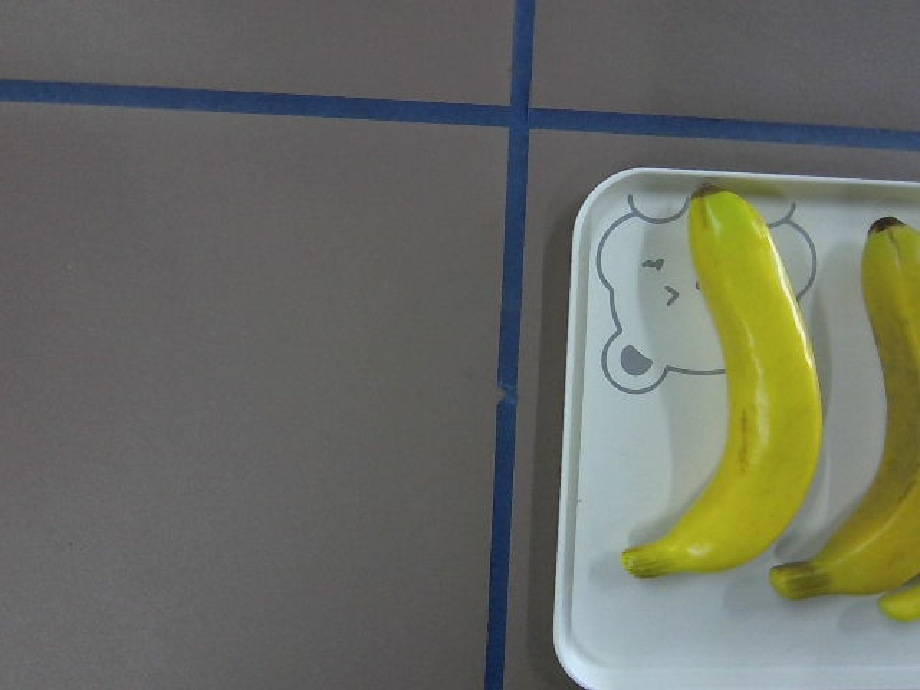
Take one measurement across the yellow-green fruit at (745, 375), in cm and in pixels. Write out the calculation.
True size ≈ 16.1 cm
Edges: (708, 570), (771, 240)
Apparent size = √((771 - 708)² + (570 - 240)²) = 336 px
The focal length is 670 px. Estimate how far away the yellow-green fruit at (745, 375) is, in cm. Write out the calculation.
Distance = focal length × true size / apparent size = 670 × 16.1 / 336 = 32.1 cm
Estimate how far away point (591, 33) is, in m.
0.324
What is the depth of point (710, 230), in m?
0.309
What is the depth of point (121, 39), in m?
0.312
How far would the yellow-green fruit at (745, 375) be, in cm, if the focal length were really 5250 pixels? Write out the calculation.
Distance = focal length × true size / apparent size = 5250 × 16.1 / 336 = 251.6 cm
